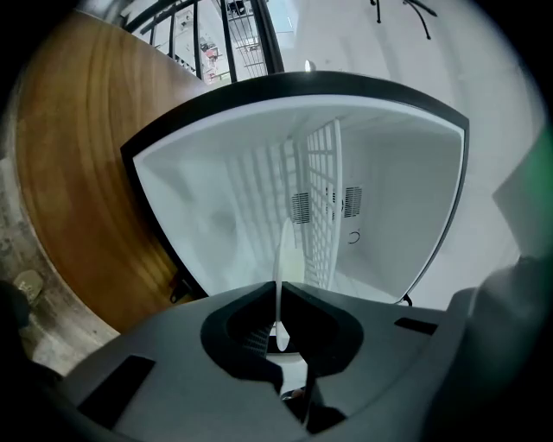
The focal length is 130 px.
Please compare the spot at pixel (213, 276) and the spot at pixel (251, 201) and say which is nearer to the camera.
The spot at pixel (213, 276)

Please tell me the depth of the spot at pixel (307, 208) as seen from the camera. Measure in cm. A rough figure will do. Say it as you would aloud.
Thirty-five centimetres

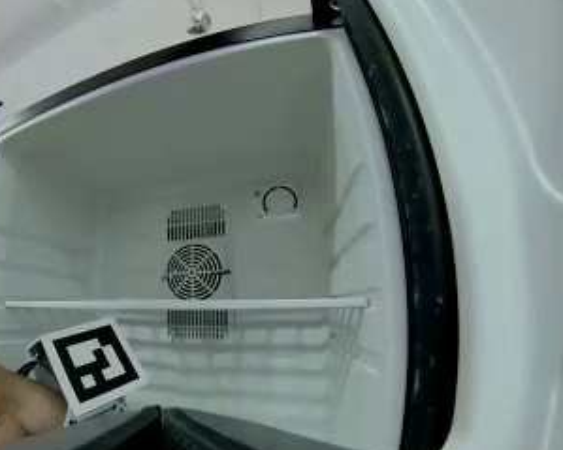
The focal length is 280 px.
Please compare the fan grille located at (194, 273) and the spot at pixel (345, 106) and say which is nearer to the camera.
The spot at pixel (345, 106)

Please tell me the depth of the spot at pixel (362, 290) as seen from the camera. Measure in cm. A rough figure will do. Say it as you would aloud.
Twenty-four centimetres

